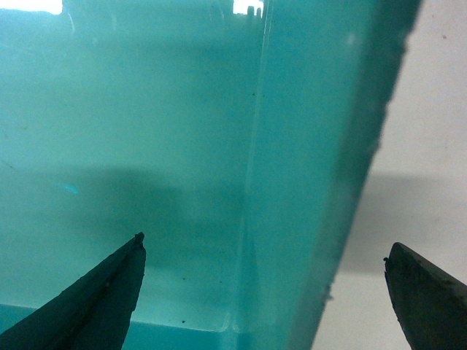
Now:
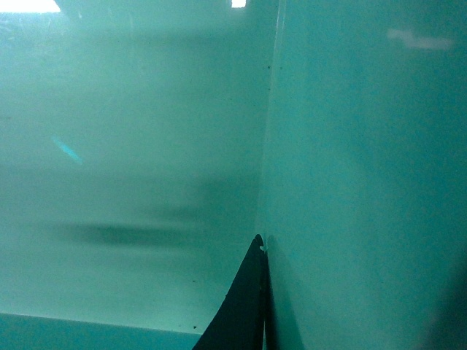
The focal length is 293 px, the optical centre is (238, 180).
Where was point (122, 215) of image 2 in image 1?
[119, 220]
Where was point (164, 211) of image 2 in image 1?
[156, 217]
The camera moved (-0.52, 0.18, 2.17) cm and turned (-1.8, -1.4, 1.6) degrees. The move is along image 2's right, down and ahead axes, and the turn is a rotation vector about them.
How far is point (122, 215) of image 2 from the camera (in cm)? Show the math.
Same point in image 1: (119, 220)
Lens distortion: small
Without the rotation = (119, 220) rotated by (1.8, 1.4, -1.6) degrees = (129, 213)
Parallax in x = 129 - 122 = 7 px, too small to triangulate
Depth ≈ 14.1 cm
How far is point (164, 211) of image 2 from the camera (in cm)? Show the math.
Same point in image 1: (156, 217)
Lens distortion: small
Without the rotation = (156, 217) rotated by (1.8, 1.4, -1.6) degrees = (165, 210)
Parallax in x = 165 - 164 = 1 px, too small to triangulate
Depth ≈ 13.9 cm
